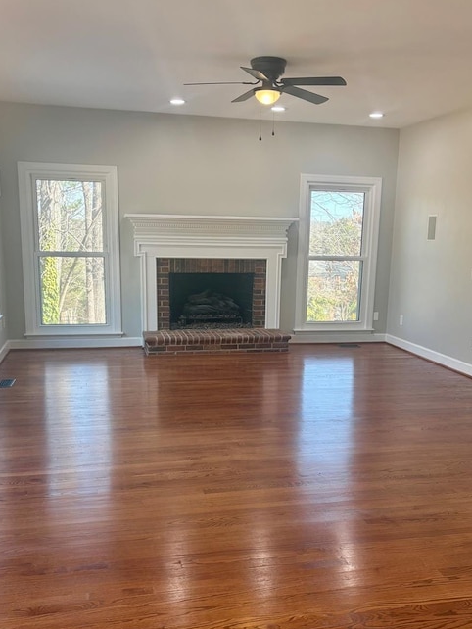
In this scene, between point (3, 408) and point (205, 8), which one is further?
point (3, 408)

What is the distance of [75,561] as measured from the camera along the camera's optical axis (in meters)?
2.25

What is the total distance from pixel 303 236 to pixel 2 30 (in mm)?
3933

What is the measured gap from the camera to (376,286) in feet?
23.2

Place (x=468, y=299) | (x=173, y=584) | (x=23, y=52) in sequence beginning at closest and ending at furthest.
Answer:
(x=173, y=584), (x=23, y=52), (x=468, y=299)

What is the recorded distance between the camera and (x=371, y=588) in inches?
82.2

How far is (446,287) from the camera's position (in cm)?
588

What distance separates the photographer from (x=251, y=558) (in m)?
2.28

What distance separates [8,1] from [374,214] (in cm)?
475

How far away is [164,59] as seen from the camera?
4227 mm

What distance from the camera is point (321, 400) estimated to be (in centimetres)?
456

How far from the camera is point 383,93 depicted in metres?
5.07

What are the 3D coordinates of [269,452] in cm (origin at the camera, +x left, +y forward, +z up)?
(-22, 344, -89)

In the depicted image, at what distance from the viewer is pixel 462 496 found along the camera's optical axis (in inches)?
113

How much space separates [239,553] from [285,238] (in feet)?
15.7

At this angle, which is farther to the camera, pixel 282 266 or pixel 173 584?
pixel 282 266

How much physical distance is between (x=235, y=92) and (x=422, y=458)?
3682 millimetres

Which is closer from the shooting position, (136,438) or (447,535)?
(447,535)

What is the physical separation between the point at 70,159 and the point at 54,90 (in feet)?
3.03

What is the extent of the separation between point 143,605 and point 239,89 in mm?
4433

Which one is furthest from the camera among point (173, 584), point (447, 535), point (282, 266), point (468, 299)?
point (282, 266)

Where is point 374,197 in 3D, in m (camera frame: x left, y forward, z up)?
(-1.74, 6.88, 1.46)

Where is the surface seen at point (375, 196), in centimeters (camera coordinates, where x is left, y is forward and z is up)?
(-175, 688, 147)
